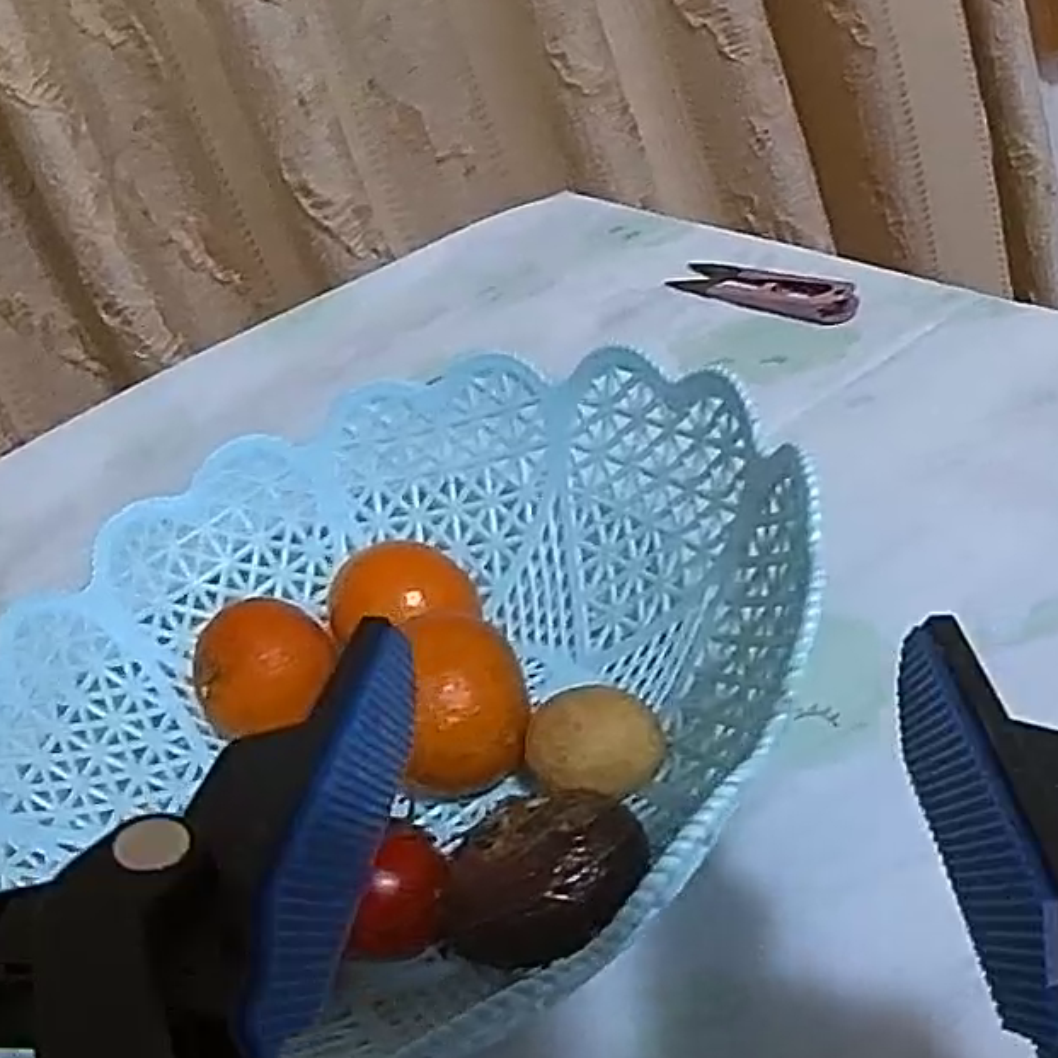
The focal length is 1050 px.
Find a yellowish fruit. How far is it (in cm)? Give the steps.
Location: (597, 740)
Endpoints: (528, 736), (667, 746)
Apparent size = sqrt((667 - 528)^2 + (746 - 736)^2) = 139 px
Physical size: about 2.7 cm
Depth = focal length * physical size / apparent size = 1050 * 2.7 / 139 = 20.4 cm
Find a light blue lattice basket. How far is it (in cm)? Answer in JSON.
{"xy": [636, 540], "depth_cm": 24.9}
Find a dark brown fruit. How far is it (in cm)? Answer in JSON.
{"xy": [540, 871], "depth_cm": 15.8}
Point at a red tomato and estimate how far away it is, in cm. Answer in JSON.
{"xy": [399, 917], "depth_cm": 16.6}
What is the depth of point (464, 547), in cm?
27.8
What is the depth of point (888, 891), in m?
0.166
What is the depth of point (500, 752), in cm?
19.9
